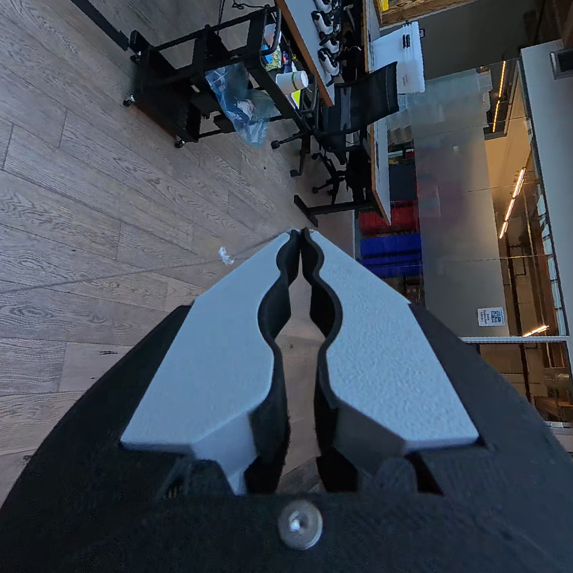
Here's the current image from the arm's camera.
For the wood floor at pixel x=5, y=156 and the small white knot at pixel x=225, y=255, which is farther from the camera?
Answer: the small white knot
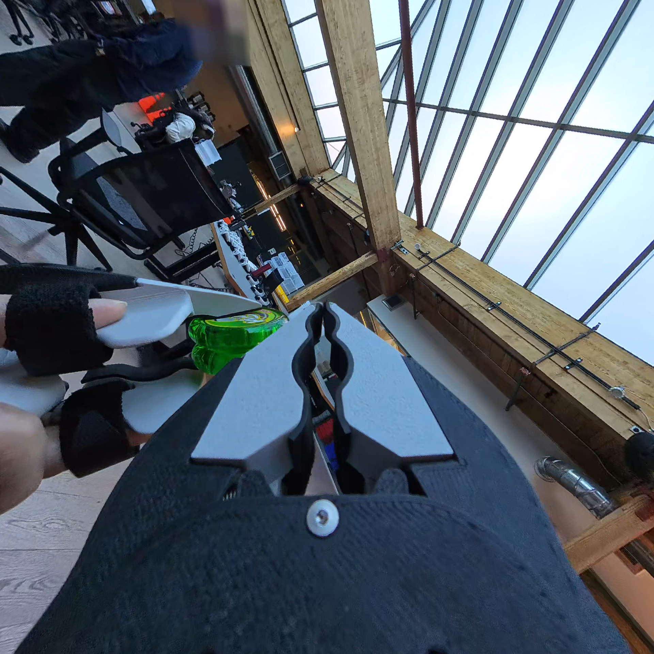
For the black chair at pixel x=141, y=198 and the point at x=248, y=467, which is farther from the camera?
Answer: the black chair at pixel x=141, y=198
